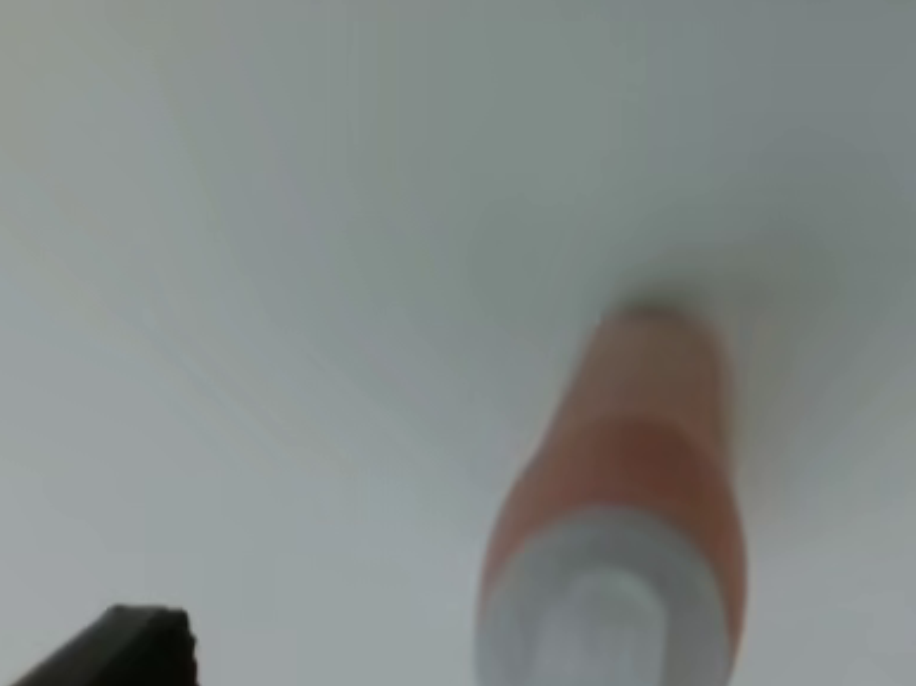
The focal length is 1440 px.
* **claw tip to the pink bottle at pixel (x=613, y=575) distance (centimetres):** 4.2
